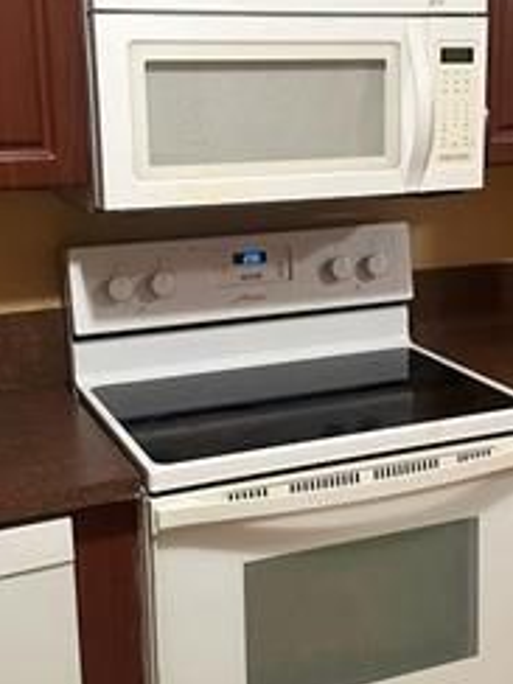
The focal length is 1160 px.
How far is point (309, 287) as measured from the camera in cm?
241

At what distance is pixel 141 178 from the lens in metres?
1.96

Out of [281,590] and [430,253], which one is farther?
[430,253]

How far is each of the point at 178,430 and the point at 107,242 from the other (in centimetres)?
49

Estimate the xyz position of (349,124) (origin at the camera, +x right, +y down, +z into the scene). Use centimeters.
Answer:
(17, -39, 209)

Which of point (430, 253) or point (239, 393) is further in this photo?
point (430, 253)

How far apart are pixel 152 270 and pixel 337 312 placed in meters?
0.41

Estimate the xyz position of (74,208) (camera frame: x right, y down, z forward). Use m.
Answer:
(-0.36, -0.27, 2.34)

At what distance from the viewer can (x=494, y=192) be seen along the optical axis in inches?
106

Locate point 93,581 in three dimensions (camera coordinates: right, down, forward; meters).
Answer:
(-0.25, 0.38, 1.89)

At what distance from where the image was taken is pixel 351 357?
244 centimetres

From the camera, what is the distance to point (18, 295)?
2350 millimetres

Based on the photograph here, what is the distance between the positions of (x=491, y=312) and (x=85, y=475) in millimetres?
1245

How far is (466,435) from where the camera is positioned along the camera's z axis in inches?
78.8

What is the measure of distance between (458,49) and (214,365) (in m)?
0.78

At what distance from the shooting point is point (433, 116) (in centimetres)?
208

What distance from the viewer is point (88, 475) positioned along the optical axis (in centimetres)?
186

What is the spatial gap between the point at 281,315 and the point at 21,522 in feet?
2.57

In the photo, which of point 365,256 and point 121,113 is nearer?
point 121,113

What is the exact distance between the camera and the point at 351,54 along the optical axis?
203 cm

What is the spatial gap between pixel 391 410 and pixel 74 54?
0.83 m
